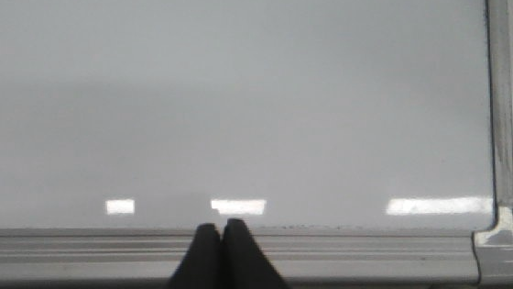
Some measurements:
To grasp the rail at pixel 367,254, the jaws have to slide right.
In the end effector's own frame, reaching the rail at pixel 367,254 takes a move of 60 mm to the right, 42 mm down and 57 mm forward.
